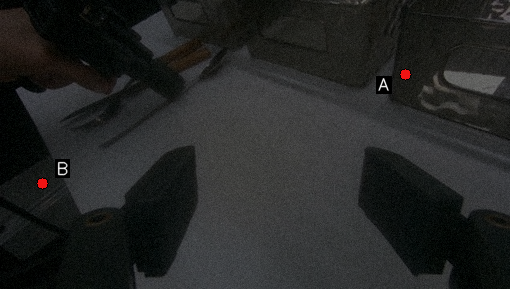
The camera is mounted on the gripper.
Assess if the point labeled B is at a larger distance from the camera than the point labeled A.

Yes

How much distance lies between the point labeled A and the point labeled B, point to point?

~1559 mm

